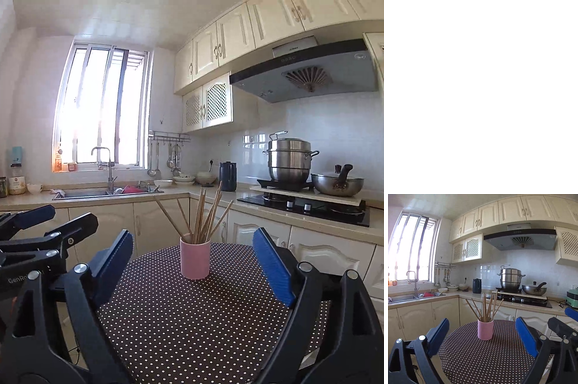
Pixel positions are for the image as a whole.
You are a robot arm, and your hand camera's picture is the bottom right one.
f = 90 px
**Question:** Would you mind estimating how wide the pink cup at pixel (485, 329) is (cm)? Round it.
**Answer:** I'd put it at 8 cm.

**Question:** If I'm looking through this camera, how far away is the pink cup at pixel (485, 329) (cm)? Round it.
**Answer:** It's roughly 43 cm from the lens.

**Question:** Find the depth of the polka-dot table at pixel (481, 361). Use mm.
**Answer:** Maybe 294 mm.

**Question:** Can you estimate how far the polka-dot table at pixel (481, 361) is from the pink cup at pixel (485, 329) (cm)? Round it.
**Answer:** Somewhere around 17 cm.

